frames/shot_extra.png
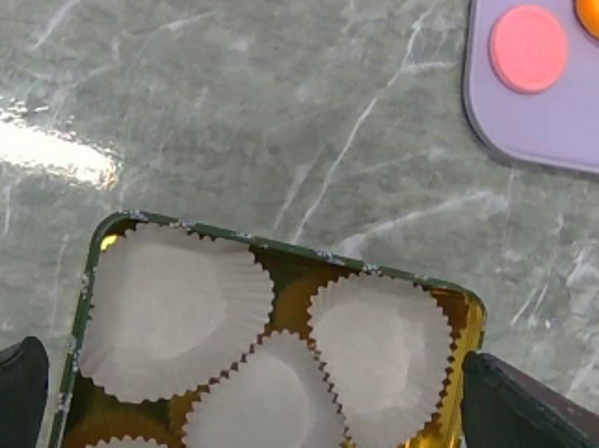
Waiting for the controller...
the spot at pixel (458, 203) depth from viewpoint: 14.9 inches.
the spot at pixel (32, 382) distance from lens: 5.5 inches.
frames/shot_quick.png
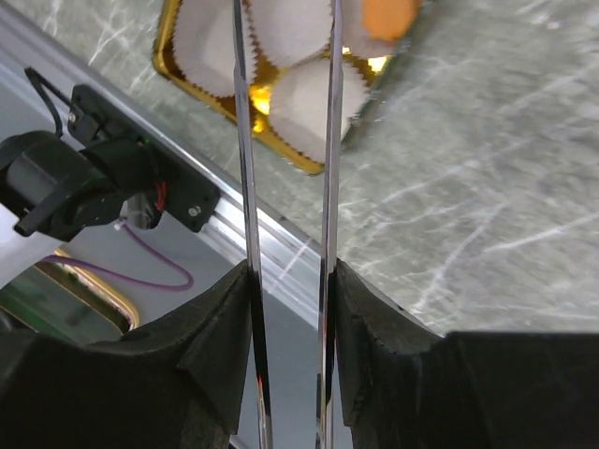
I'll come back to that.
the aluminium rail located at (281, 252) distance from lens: 15.9 inches.
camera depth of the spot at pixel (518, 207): 11.5 inches.
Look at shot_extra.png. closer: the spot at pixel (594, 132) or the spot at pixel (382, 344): The spot at pixel (382, 344).
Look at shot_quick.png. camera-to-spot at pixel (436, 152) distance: 11.7 inches.
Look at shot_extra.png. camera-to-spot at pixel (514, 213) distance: 15.3 inches.
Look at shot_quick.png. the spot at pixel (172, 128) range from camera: 15.2 inches.
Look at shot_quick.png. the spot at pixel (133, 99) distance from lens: 15.4 inches.
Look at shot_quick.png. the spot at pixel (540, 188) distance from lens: 11.1 inches.
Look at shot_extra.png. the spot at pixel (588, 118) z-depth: 15.8 inches.
